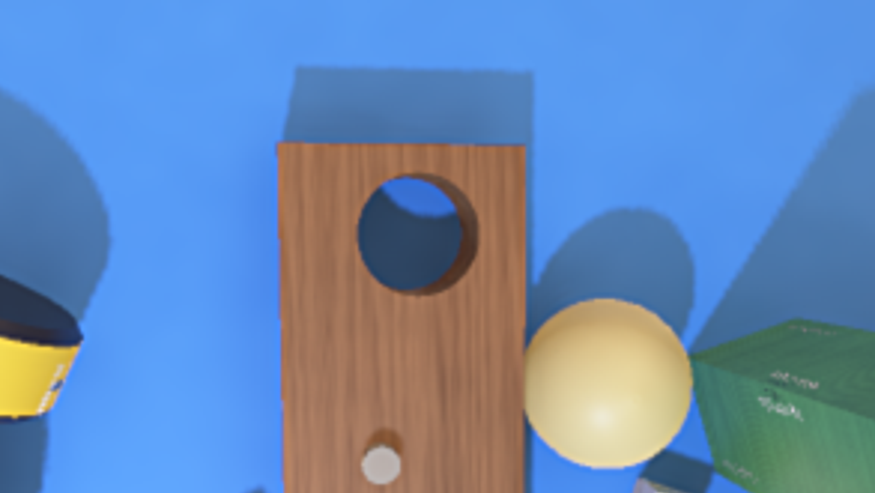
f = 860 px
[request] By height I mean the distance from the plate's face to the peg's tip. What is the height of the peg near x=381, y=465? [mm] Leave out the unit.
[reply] 8
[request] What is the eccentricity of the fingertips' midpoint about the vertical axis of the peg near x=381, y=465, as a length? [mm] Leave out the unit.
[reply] 17
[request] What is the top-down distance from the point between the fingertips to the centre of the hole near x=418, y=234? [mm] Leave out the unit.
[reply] 70
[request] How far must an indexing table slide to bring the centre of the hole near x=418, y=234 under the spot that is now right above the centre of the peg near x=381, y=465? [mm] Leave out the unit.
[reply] 87
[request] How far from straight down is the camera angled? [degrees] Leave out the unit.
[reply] 9
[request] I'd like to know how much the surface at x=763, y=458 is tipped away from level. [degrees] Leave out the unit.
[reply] 90
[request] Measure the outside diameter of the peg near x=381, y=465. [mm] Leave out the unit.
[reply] 14
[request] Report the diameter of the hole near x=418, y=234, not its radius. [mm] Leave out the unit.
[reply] 46
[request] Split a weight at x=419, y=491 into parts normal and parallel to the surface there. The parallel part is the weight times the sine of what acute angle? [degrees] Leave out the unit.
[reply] 0
